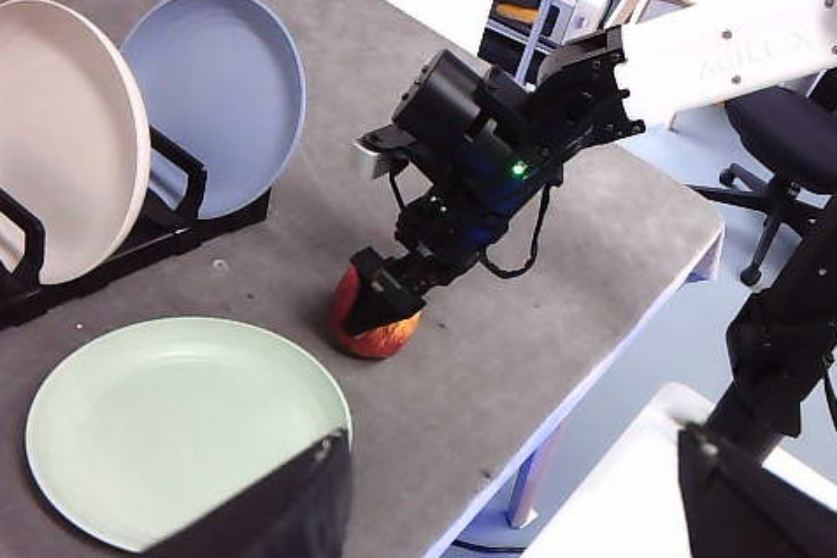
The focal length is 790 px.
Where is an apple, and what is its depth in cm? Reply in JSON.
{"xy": [381, 343], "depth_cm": 64.3}
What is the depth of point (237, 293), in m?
0.67
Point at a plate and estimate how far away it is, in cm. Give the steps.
Location: (165, 414)
Opposite edges: (42, 489), (292, 343)
Span in the image = sqrt((292 - 42)^2 + (489 - 343)^2) = 290 px
Physical span ≈ 18.9 cm
Distance = focal length * physical span / span in the image = 790 * 18.9 / 290 = 51.5 cm
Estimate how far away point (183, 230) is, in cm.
66.8
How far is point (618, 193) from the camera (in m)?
1.01
